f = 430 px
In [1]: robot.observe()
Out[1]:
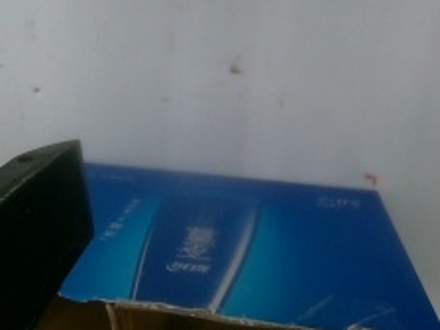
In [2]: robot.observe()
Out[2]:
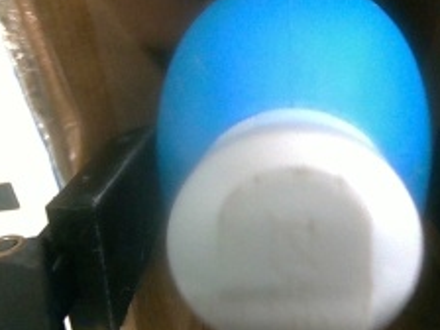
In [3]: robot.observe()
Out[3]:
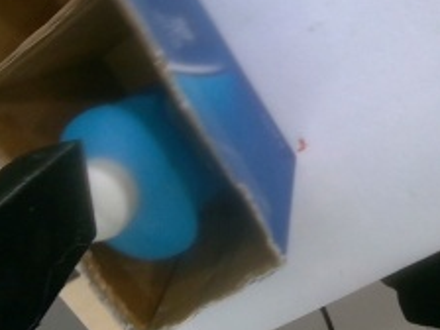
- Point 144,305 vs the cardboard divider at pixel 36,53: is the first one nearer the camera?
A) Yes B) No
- B
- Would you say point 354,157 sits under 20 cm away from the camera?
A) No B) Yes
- A
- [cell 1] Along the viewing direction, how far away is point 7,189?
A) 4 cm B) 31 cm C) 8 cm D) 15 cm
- C
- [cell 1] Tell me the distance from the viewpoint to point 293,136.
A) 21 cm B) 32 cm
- B
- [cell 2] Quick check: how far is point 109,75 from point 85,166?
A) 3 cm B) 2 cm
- A
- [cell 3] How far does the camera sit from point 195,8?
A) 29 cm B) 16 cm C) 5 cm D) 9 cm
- A
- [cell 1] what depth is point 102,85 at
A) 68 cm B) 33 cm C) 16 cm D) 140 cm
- B
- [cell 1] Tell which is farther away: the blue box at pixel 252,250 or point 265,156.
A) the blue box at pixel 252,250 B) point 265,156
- B
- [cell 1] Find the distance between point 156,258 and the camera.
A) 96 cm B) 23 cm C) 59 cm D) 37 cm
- B
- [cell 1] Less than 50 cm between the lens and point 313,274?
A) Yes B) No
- A
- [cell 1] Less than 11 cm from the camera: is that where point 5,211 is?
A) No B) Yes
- B
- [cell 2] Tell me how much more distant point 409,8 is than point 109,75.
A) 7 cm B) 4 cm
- B
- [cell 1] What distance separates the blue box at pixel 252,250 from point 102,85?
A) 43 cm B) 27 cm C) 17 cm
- C
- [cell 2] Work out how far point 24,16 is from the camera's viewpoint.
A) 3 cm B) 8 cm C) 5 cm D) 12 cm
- B
